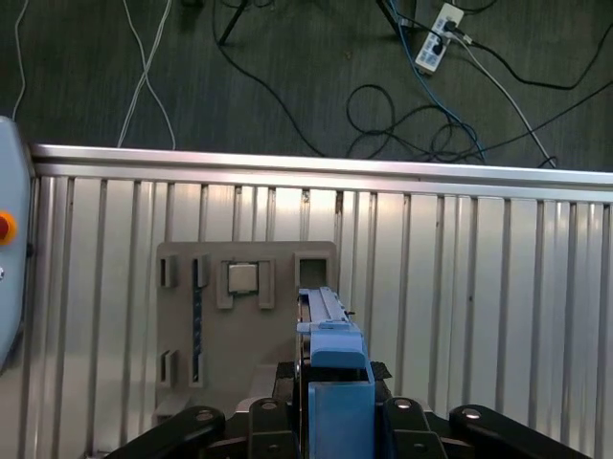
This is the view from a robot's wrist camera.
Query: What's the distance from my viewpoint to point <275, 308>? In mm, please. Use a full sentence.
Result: The z-distance from the camera to point <275, 308> is 436 millimeters.
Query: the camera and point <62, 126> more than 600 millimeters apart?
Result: yes
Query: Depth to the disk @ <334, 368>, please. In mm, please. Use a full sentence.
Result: The depth of the disk @ <334, 368> is 130 millimeters.
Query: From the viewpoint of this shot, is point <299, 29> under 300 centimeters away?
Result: yes
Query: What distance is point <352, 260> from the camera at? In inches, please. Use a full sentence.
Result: Point <352, 260> has a depth from the camera of 17.7 inches.
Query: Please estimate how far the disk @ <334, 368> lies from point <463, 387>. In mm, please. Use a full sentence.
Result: The estimated distance from point <463, 387> to the disk @ <334, 368> is 387 millimeters.
